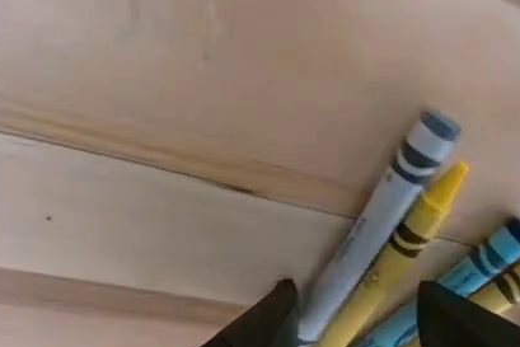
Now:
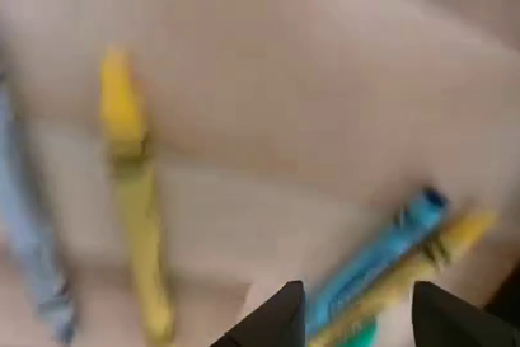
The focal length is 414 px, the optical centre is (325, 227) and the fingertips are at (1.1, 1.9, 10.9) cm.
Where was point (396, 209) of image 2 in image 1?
[477, 241]
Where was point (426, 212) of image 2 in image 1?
[507, 245]
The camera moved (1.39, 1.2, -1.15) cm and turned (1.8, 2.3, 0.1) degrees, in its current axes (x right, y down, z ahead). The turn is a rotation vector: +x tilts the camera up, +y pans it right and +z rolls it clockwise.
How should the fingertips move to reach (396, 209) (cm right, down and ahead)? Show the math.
Match in image 1: (477, 241)
Lens distortion: small
With the camera's turn undone = (477, 241) rotated by (-1.8, -2.3, -0.1) degrees = (459, 254)
Disparity in x = 459 - 396 = 63 px
Pixels from centre = 459 - 325 = 134 px
Depth = (focal length × move right - pixels from centre × move ahead) / disparity = (414 × 1.39 - 134 × (-1.15)) / 63 = (575.46 - (-154.1)) / 63 = 729.56 / 63 = 11.6 cm
Right of the camera = (x - centre x) × depth / focal length = (396 - 325) × 11.6 / 414 = 2.0 cm
Down from the camera = (y - centre y) × depth / focal length = (209 - 227) × 11.6 / 414 = -0.5 cm
From the fingertips = (right, down, depth) - fingertips = (2.0, -0.5, 11.6) - (1.1, 1.9, 10.9) = (0.9, -2.4, 0.7) cm
If I closed now, would that point be between the fingertips? no
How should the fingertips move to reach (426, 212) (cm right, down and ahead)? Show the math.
Match in image 1: (507, 245)
Lens distortion: small
With the camera's turn undone = (507, 245) rotated by (-1.8, -2.3, -0.1) degrees = (488, 257)
Disparity in x = 488 - 426 = 62 px
Pixels from centre = 488 - 325 = 163 px
Depth = (focal length × move right - pixels from centre × move ahead) / disparity = (414 × 1.39 - 163 × (-1.15)) / 62 = (575.46 - (-187.45)) / 62 = 762.91 / 62 = 12.3 cm
Right of the camera = (x - centre x) × depth / focal length = (426 - 325) × 12.3 / 414 = 3.0 cm
Down from the camera = (y - centre y) × depth / focal length = (212 - 227) × 12.3 / 414 = -0.4 cm
From the fingertips = (right, down, depth) - fingertips = (3.0, -0.4, 12.3) - (1.1, 1.9, 10.9) = (1.9, -2.3, 1.4) cm
If I closed now, would that point be between the fingertips? no
